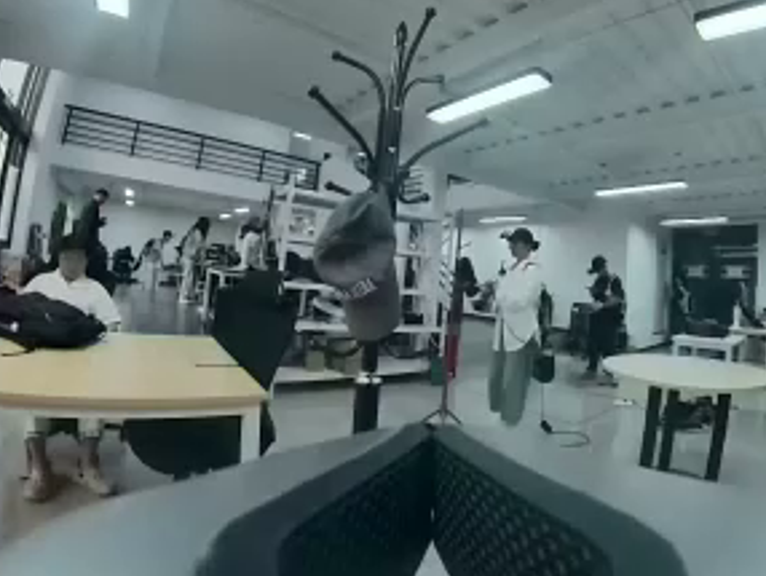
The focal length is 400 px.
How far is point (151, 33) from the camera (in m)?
2.444
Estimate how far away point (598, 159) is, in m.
4.897
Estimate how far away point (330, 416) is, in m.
2.942
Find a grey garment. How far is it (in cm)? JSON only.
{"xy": [512, 368], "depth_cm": 284.3}
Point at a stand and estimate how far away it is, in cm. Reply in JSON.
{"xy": [387, 170], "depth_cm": 80.1}
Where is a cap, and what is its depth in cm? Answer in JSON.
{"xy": [357, 245], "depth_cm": 72.0}
